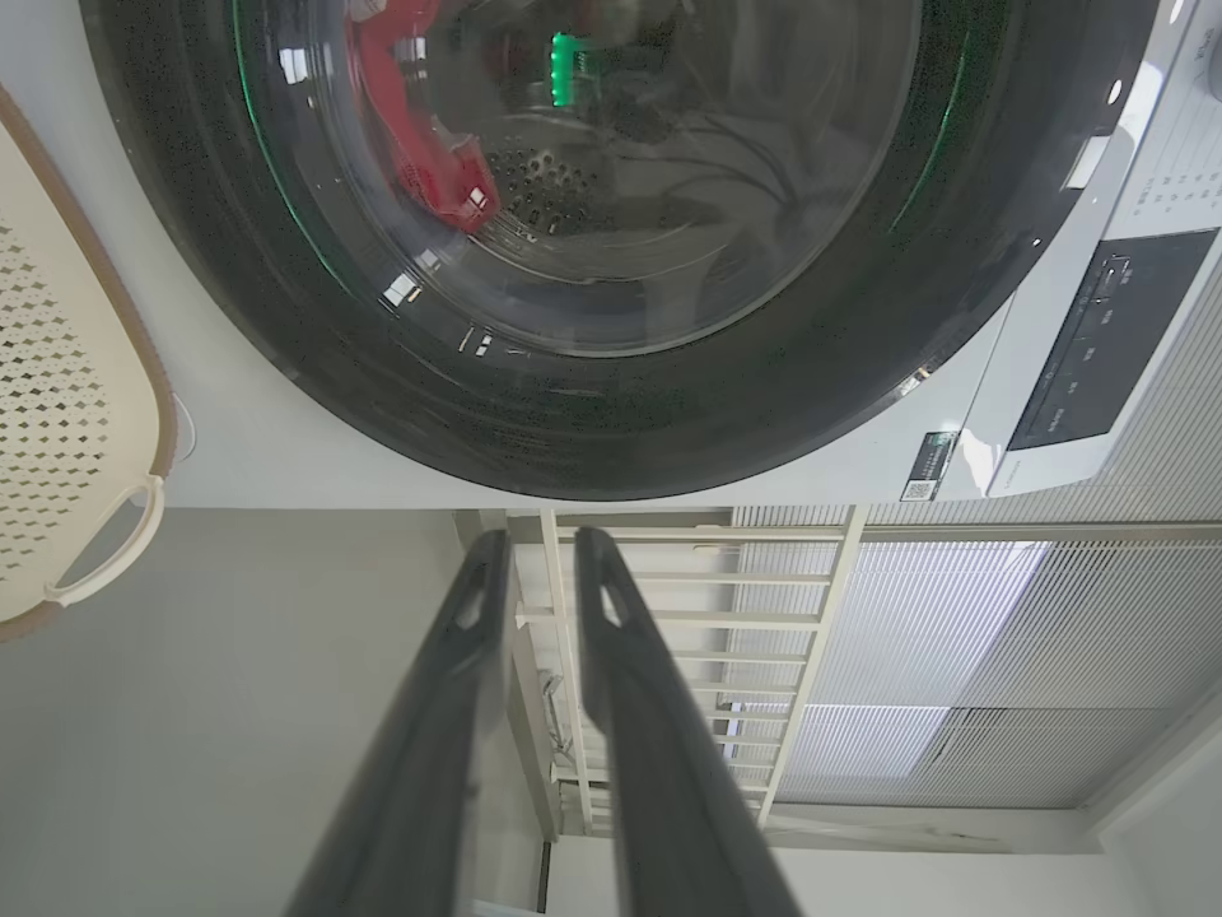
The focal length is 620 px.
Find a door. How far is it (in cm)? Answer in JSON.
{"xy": [339, 344], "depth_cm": 38.3}
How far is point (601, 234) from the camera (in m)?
0.42
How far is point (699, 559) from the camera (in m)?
1.94
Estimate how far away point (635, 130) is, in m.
0.38
